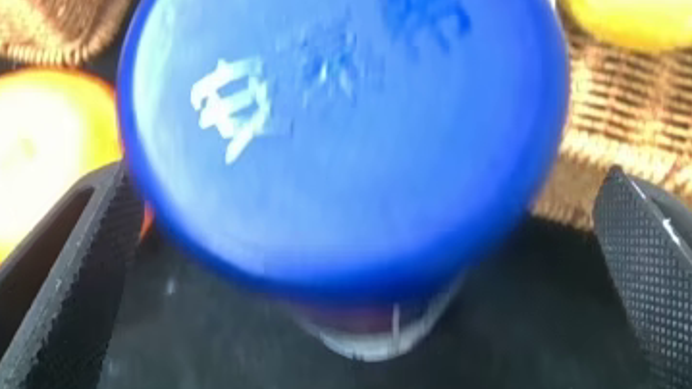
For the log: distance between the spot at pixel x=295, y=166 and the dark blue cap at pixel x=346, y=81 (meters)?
0.014 m or so.

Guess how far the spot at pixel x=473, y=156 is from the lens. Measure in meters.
It's 0.084 m away.

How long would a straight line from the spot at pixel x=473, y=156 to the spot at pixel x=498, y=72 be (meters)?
Around 0.013 m, point to point.

